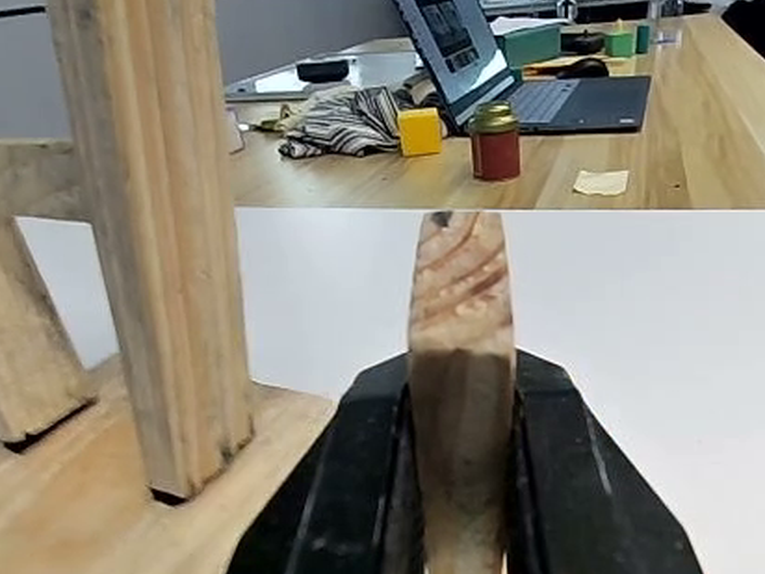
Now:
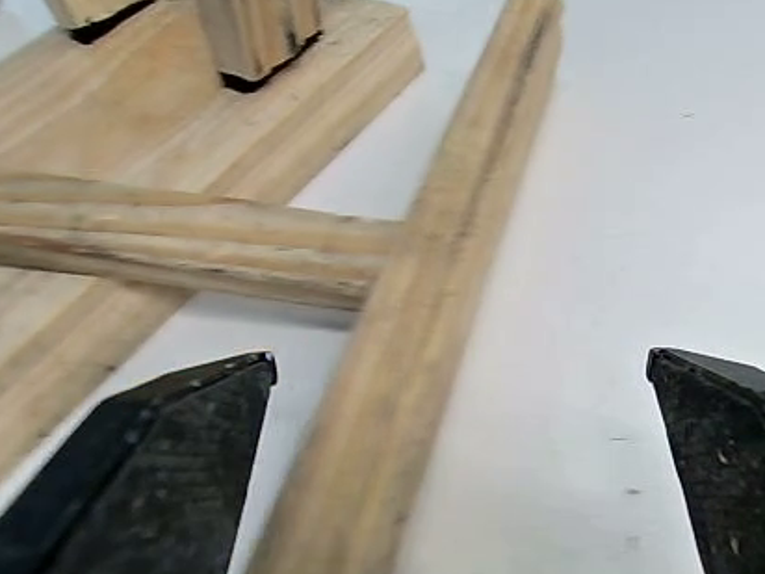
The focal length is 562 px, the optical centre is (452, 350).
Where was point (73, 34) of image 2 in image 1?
[7, 445]
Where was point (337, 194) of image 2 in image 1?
hidden
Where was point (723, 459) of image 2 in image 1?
on the gripper
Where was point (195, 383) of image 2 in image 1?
on the gripper
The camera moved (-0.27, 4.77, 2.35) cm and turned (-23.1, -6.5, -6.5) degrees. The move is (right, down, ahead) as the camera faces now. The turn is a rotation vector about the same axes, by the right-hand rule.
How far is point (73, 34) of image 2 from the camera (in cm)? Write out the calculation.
Match in image 1: (7, 445)
Lens distortion: small
Without the rotation = (7, 445) rotated by (23.1, 6.5, 6.5) degrees = (97, 171)
Shift in y = 171 − 34 = 137 px
Pixels from centre = 171 − 350 = -179 px
Depth = (focal length × move down − pixels from centre × move ahead) ÷ shift = (562 × 4.77 − (-179) × 2.35) ÷ 137 = (2680.74 − (-420.65)) ÷ 137 = 3101.39 ÷ 137 = 22.6 cm
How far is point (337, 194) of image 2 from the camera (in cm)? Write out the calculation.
Match in image 1: hidden, so can't triangulate
Estimated depth ≈ 20.0 cm
